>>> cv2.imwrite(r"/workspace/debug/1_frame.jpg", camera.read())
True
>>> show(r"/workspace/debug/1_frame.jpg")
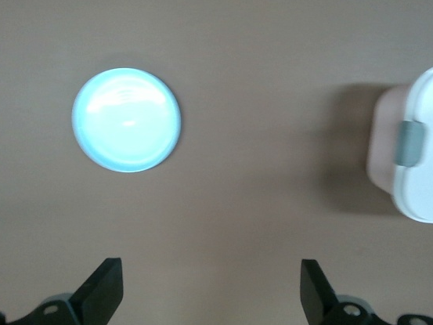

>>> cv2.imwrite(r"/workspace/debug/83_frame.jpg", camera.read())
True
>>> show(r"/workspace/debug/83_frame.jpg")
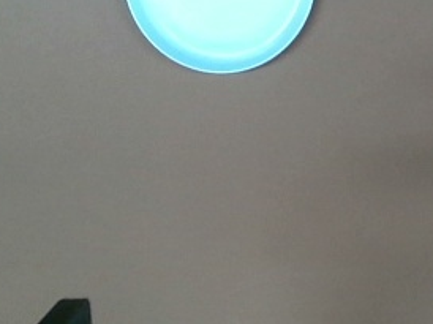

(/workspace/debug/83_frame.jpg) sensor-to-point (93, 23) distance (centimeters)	63.0
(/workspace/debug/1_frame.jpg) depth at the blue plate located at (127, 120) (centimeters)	55.9
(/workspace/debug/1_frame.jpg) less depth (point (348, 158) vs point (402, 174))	point (402, 174)
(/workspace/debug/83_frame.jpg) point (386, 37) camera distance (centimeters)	58.1
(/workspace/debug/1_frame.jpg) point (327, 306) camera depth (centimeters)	11.1
